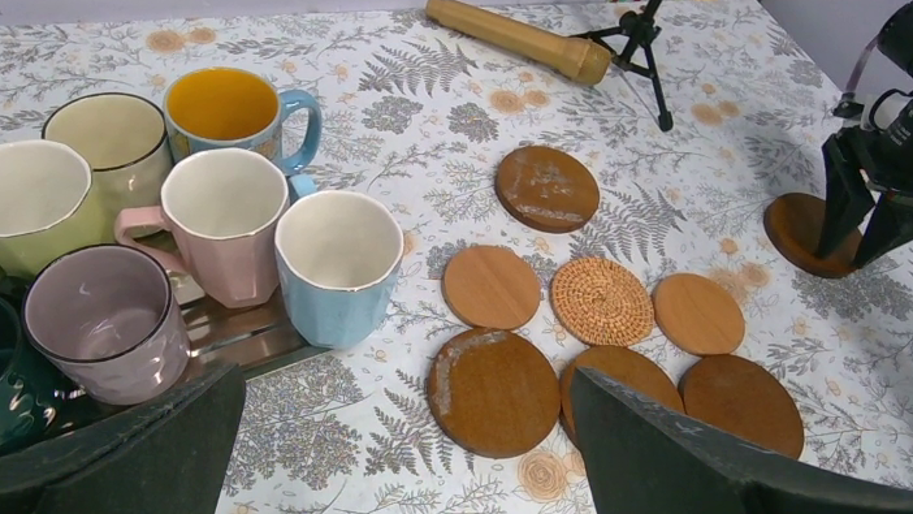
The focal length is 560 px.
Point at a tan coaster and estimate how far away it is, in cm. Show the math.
Position in the image: (493, 391)
Edges: (444, 344), (540, 440)
Size in pixels = sqrt((540 - 444)^2 + (440 - 344)^2) = 136 px
Real size: about 10.7 cm
Depth = focal length * real size / size in pixels = 560 * 10.7 / 136 = 44.1 cm
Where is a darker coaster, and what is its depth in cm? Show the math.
Position in the image: (795, 211)
Edges: (773, 201), (852, 271)
Size in pixels = sqrt((852 - 773)^2 + (271 - 201)^2) = 106 px
Real size: about 10.6 cm
Depth = focal length * real size / size in pixels = 560 * 10.6 / 106 = 56.0 cm
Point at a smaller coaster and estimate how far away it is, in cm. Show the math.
Position in the image: (489, 283)
Edges: (442, 287), (540, 287)
Size in pixels = 540 - 442 = 98 px
Real size: about 9.1 cm
Depth = focal length * real size / size in pixels = 560 * 9.1 / 98 = 52.0 cm
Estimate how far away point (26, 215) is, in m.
0.393
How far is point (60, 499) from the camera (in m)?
0.073
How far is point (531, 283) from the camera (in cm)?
51.4
